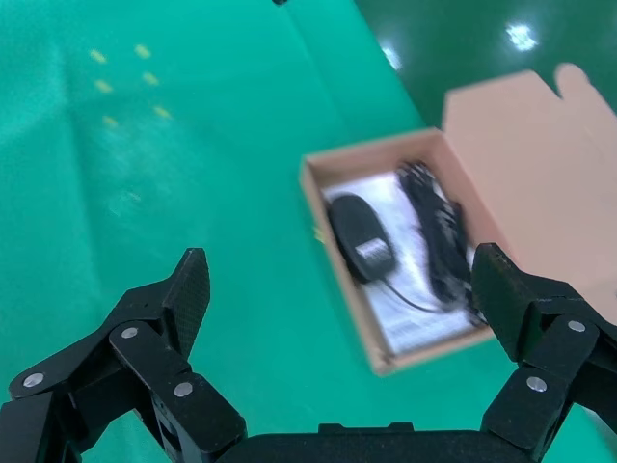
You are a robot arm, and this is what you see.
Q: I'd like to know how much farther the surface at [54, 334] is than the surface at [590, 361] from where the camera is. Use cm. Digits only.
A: 31.8
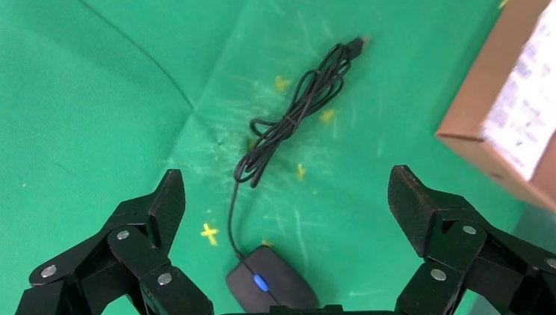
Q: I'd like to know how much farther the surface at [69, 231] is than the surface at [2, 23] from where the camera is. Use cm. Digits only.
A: 4.0
